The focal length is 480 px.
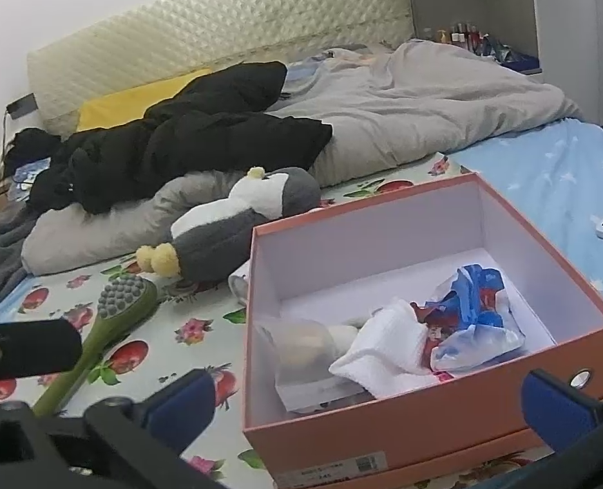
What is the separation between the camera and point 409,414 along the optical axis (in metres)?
0.327

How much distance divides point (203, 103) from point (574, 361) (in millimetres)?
1012

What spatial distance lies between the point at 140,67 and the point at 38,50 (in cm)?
56.9

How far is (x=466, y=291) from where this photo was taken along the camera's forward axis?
47.2 cm

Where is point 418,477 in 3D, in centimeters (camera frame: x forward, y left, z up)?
(36.9, -9.6, -20.2)

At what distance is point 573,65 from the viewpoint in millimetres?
1878

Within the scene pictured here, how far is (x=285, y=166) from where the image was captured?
0.892 metres

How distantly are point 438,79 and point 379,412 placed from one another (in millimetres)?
1134

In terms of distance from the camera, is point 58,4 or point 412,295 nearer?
point 412,295

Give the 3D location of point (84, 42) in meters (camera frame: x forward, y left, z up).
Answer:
(1.935, 1.041, 0.934)

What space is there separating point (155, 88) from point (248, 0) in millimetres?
574

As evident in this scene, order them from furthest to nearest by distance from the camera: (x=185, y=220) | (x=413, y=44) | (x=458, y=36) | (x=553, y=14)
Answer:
(x=458, y=36) > (x=553, y=14) > (x=413, y=44) > (x=185, y=220)

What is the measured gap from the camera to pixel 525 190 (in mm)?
767

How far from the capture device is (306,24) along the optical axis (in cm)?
203.7

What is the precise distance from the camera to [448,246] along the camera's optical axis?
65.1 cm

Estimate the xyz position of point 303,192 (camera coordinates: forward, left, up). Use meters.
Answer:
(0.795, -0.002, 0.086)

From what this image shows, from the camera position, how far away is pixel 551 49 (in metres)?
1.826

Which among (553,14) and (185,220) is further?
(553,14)

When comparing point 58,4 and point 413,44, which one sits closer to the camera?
point 413,44

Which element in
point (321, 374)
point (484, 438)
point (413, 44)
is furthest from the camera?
point (413, 44)

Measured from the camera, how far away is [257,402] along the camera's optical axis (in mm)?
388

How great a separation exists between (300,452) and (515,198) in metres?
0.600

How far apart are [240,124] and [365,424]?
70.9 cm
